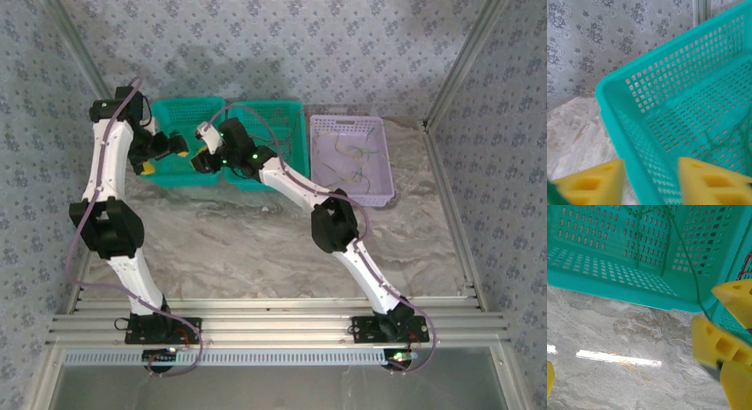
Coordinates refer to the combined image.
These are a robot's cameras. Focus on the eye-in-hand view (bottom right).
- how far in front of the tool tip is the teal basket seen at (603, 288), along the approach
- 3.9 inches
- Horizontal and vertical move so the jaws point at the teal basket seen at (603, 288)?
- left 1.4 inches; up 0.5 inches
